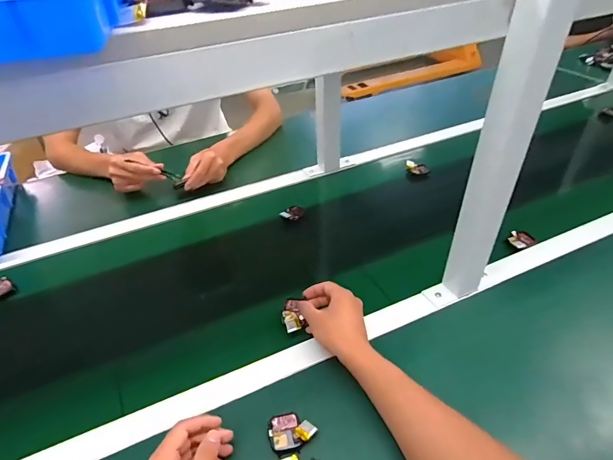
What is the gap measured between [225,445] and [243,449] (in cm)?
2.2

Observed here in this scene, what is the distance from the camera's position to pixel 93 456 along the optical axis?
0.480 metres

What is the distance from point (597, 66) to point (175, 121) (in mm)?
1231

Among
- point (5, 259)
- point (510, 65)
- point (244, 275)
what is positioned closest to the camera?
point (510, 65)

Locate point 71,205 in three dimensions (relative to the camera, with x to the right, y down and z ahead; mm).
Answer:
(-590, -61, 1010)

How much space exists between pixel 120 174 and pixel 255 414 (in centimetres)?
57.8

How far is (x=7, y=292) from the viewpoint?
662 mm

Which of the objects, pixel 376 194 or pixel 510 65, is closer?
pixel 510 65

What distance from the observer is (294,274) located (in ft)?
4.313

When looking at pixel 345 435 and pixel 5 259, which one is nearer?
pixel 345 435

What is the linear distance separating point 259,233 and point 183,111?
16.34 inches

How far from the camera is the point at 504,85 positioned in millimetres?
443

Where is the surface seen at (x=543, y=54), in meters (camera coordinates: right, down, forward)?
(0.231, -0.169, 0.409)

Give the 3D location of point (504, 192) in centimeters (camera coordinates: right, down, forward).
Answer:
(24.8, -4.6, 51.2)

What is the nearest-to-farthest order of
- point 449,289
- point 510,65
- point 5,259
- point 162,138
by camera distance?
1. point 510,65
2. point 449,289
3. point 5,259
4. point 162,138

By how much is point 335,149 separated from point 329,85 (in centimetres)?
13.6

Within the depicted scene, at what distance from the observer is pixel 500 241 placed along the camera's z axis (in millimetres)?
708

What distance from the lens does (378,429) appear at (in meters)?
0.447

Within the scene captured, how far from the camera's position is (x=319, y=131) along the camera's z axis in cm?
87.2

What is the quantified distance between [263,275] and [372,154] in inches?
22.16

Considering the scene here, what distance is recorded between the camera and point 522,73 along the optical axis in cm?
42.3

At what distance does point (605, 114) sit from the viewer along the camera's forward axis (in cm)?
104.2

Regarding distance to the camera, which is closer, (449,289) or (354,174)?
(449,289)
